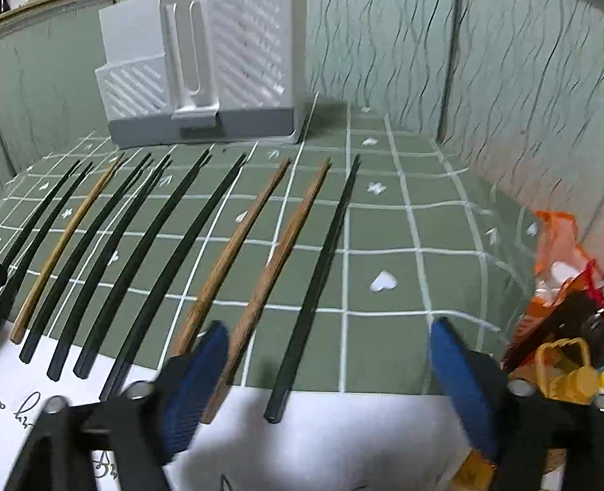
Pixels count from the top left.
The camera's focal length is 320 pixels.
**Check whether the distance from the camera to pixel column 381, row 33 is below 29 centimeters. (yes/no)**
No.

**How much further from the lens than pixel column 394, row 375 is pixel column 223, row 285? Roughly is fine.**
5 centimeters.

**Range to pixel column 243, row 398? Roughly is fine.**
14 centimeters.

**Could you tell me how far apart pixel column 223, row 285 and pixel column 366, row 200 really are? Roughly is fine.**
13 centimeters.

